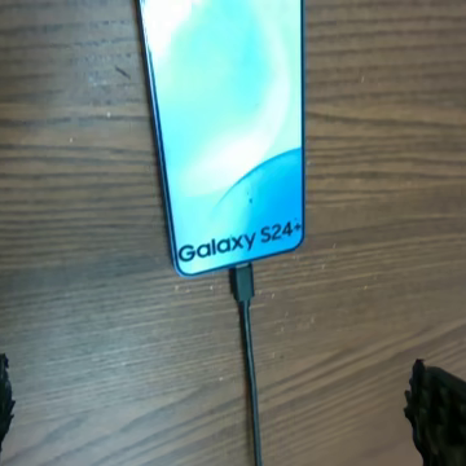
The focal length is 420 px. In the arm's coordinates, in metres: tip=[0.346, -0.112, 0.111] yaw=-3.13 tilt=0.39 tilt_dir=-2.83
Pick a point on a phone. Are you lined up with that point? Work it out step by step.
Phone: pixel (225, 44)
Going straight down, the gripper lands at: (117, 224)
Offset right in the image ≈ 0.050 m
Offset up in the image ≈ 0.080 m
Image right, in the arm's axes = (cos(yaw), sin(yaw)) = (cos(-3.13), sin(-3.13)) = (-1.000, -0.012)
Image up, in the arm's axes = (-sin(yaw), cos(yaw)) = (0.012, -1.000)
Move = offset right × image right + offset up × image up = 0.050 × (-1.000, -0.012) + 0.080 × (0.012, -1.000) = (-0.049, -0.081) m
Goal = tip + move = (0.346, -0.112) + (-0.049, -0.081) = (0.297, -0.193) m
Length of the move = √((-0.049)² + (-0.081)²) = 0.095 m
Lined up (within 0.02 m)? 0.095 ≥ 0.02, so no
